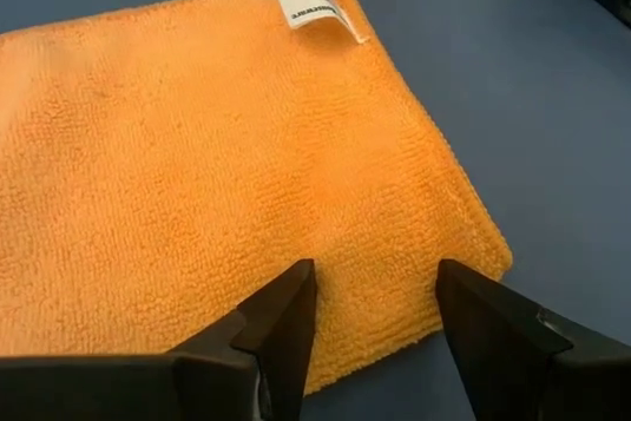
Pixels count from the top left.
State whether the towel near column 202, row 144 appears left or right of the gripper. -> Left
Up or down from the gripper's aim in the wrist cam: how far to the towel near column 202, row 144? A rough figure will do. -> Up 3 cm
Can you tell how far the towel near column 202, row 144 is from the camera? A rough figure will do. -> 13 cm
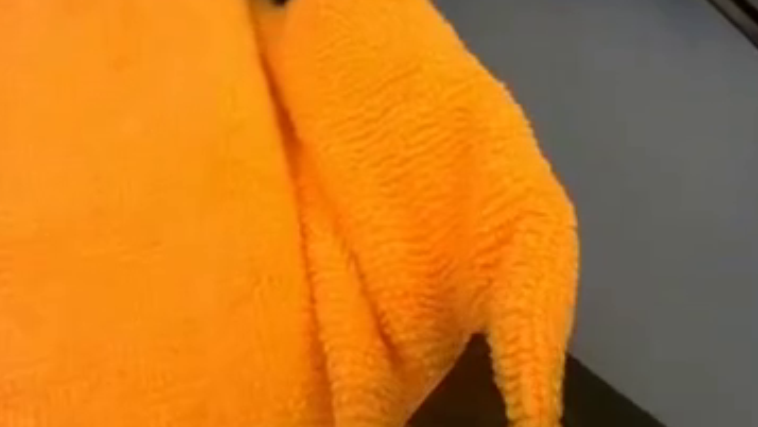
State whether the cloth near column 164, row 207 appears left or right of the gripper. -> Left
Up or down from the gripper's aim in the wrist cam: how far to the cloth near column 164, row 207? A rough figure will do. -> Up 2 cm
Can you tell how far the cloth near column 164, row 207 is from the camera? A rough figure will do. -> 13 cm
